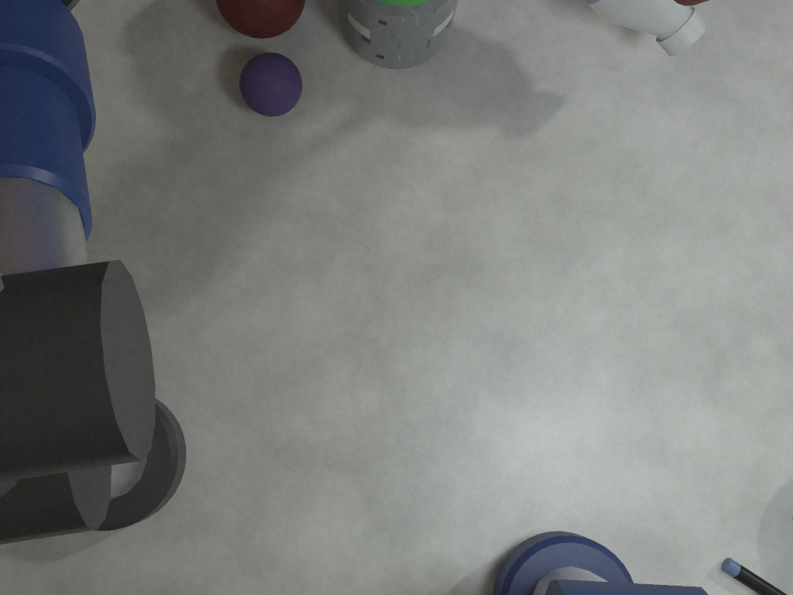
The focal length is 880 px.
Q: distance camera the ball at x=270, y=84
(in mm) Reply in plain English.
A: The ball at x=270, y=84 sits about 583 millimetres away.
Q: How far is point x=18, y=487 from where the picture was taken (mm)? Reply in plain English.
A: Its depth is about 361 millimetres.
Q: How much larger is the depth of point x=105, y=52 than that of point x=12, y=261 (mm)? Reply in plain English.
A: Depth difference is 332 millimetres.
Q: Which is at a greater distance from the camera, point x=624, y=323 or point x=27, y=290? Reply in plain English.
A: It's point x=624, y=323.
